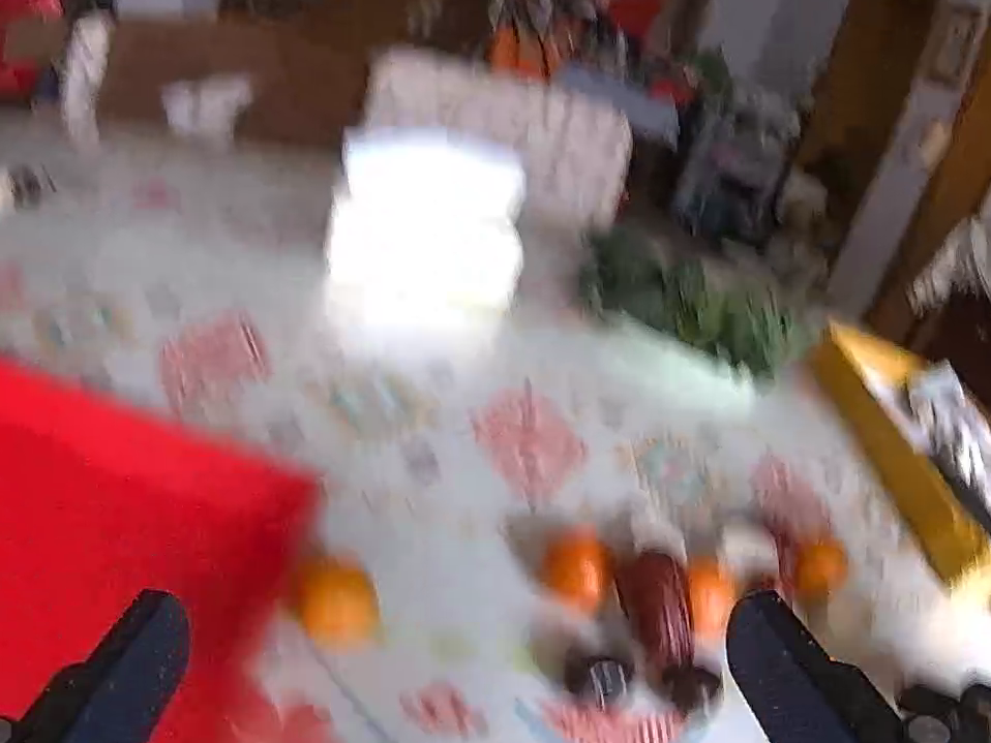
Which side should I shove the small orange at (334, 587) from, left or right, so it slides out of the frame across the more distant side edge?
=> left
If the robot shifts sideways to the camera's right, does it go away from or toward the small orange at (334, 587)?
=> away from
